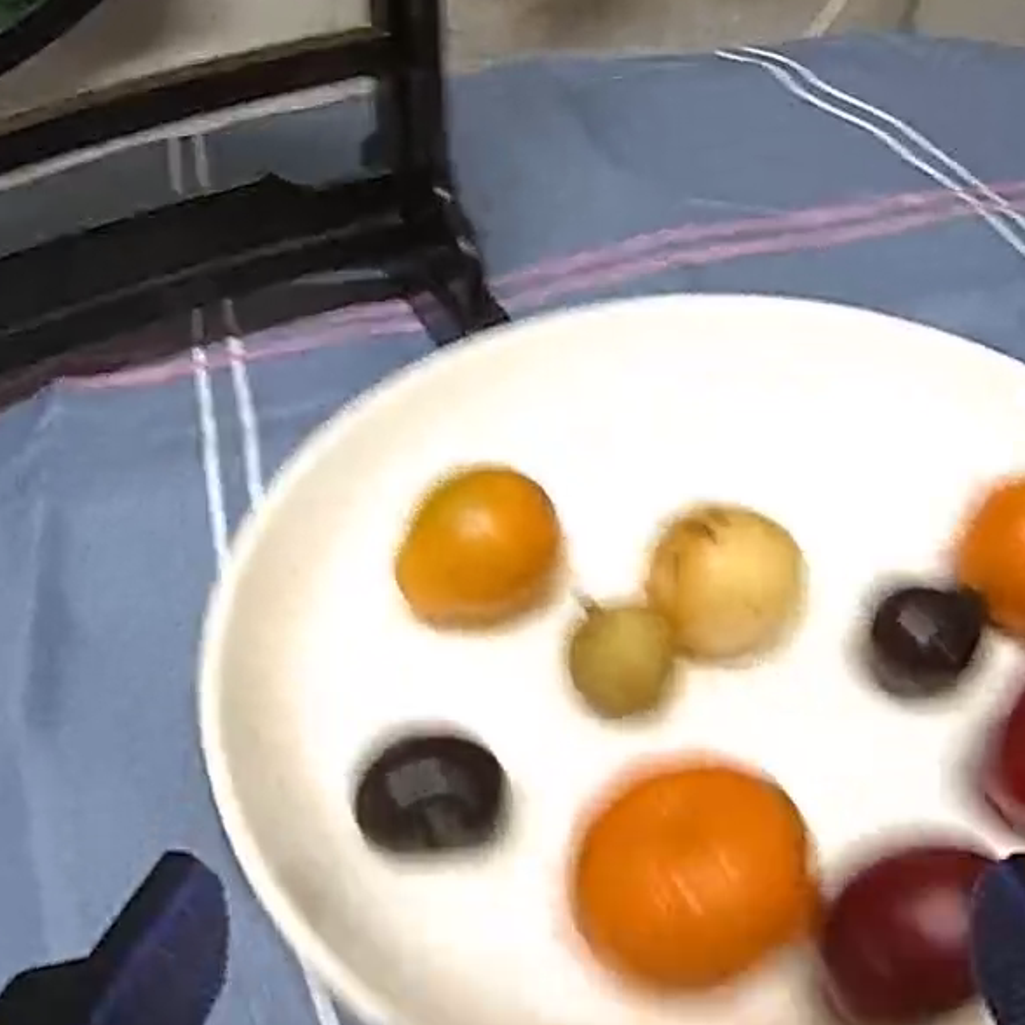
the orange at x=696, y=877 depth from viewpoint: 18 centimetres
the orange at x=696, y=877 width: 4 centimetres
sensor-to-white plate distance: 31 centimetres
